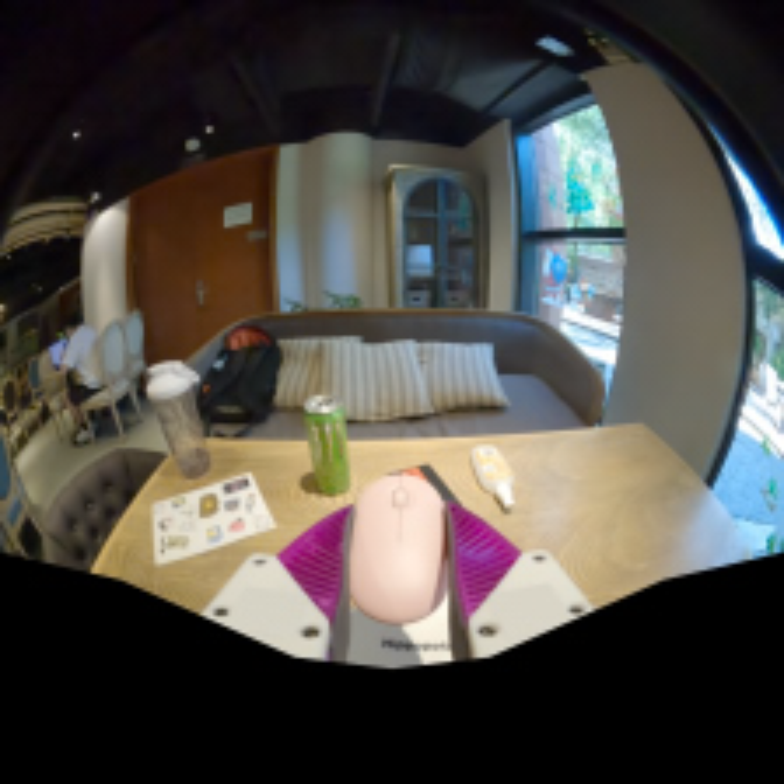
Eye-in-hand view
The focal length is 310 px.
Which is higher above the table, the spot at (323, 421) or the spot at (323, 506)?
It's the spot at (323, 421).
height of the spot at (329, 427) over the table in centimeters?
Its height is 12.3 cm.
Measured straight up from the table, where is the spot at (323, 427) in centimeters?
Its height is 12.4 cm.
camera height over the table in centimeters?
The camera is at 33.6 cm.
